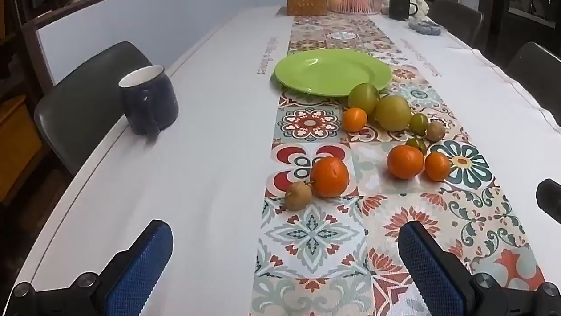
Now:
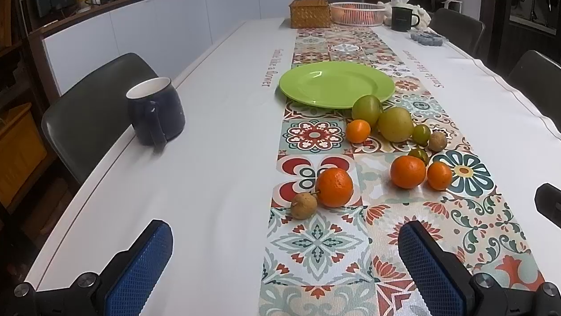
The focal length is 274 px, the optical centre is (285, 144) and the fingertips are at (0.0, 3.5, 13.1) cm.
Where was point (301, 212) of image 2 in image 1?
[295, 202]
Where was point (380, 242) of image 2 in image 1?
[377, 234]
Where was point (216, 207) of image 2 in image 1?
[209, 197]
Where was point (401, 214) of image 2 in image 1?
[398, 205]
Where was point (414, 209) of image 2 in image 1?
[411, 200]
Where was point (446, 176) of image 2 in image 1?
[445, 167]
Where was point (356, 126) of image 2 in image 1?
[352, 115]
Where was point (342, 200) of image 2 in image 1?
[337, 190]
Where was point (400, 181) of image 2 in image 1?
[397, 171]
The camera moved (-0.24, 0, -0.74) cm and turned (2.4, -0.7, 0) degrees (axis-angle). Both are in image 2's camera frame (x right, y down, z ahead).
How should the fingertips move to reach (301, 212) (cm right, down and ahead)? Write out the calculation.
In image 1: (295, 202)
Lens distortion: small
With the camera's turn undone = (295, 202) rotated by (-2.4, 0.7, 0) degrees = (298, 214)
Shift in x = 298 - 301 = -3 px, too small to triangulate
Depth ~ 26.8 cm
Right of the camera = (x - centre x) * depth / focal length = (301 - 285) * 26.8 / 274 = 1.6 cm
Down from the camera = (y - centre y) * depth / focal length = (212 - 144) * 26.8 / 274 = 6.7 cm
Offset = (right, down, depth) - fingertips = (1.6, 6.7, 26.8) - (0.0, 3.5, 13.1) = (1.6, 3.2, 13.7) cm
Between the fingers? no
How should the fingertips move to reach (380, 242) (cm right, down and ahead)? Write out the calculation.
In image 1: (377, 234)
Lens distortion: too large to triangulate
Depth ~ 24.5 cm
Right of the camera ~ 9.3 cm
Down from the camera ~ 9.5 cm
Offset = (right, down, depth) - fingertips = (9.3, 9.5, 24.5) - (0.0, 3.5, 13.1) = (9.3, 6.0, 11.4) cm
Between the fingers? no
